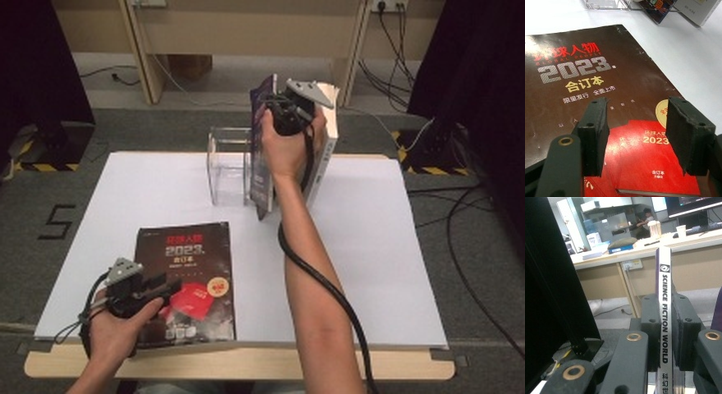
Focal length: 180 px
[INFO] depth offset point <577, 296> relative to point <720, 320> (feet): 3.9
[INFO] more remote of point <635, 335> and point <526, 355>: point <526, 355>
[INFO] distance from camera to point <534, 325> (feet): 4.7
[INFO] line length point <598, 209> to point <526, 355> (feet): 13.7
[INFO] point <598, 209> distance from viewpoint (feet): 15.2
